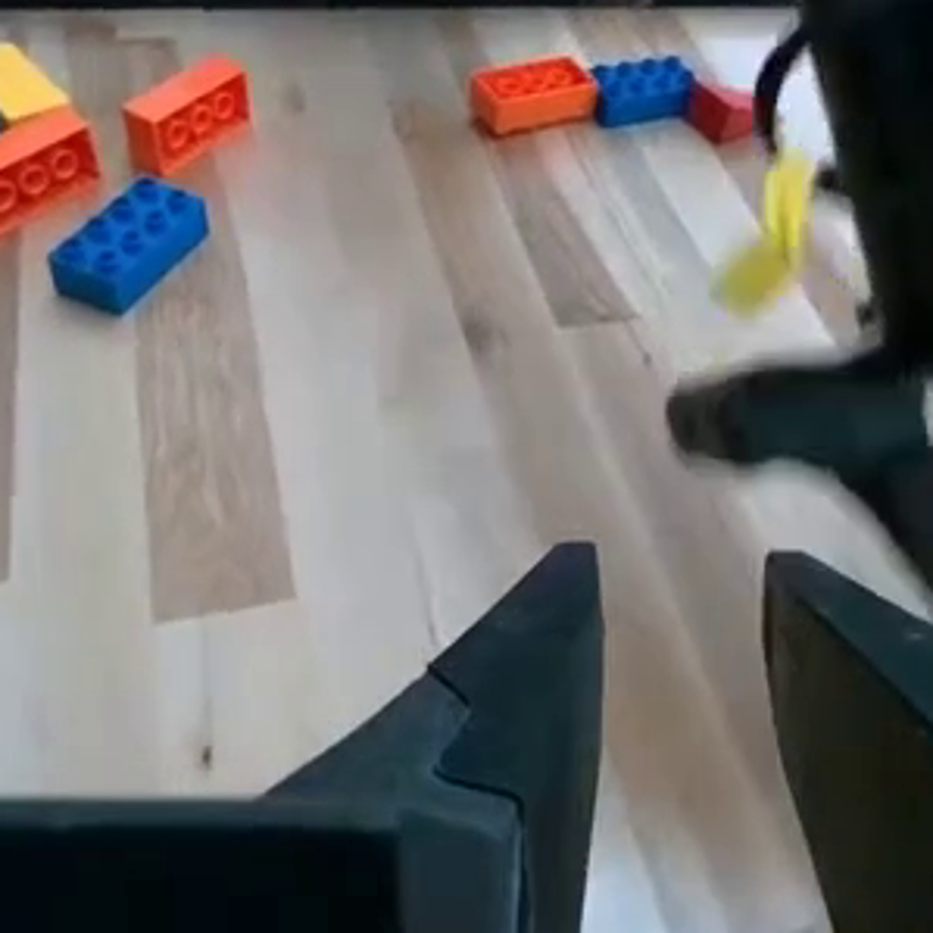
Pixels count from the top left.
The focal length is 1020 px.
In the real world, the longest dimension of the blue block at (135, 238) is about 0.07 m.
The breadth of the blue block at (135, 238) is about 0.04 m.
